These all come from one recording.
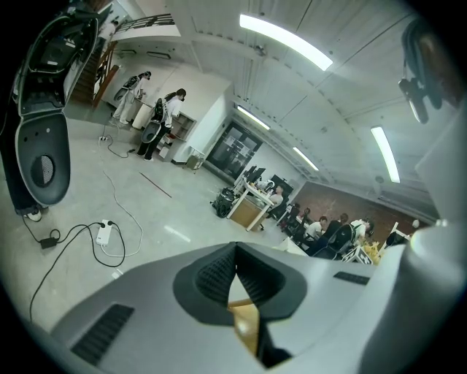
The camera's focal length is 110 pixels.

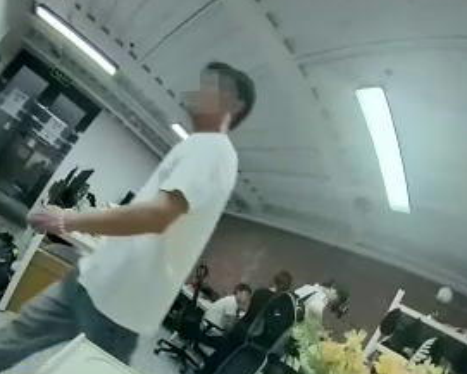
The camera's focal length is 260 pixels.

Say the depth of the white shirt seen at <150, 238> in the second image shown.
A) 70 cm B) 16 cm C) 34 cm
A) 70 cm
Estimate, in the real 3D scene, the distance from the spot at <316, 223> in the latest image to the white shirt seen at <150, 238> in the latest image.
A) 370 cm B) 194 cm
A) 370 cm
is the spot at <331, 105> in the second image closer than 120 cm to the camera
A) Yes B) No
B) No
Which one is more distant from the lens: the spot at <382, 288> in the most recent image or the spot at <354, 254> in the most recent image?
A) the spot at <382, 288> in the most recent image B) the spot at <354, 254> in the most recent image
B) the spot at <354, 254> in the most recent image
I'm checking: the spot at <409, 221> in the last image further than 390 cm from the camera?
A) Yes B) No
B) No
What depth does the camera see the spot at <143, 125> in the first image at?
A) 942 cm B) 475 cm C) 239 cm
C) 239 cm
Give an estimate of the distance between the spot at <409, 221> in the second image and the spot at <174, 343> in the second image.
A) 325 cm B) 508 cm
A) 325 cm
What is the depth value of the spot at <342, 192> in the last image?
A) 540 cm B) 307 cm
B) 307 cm
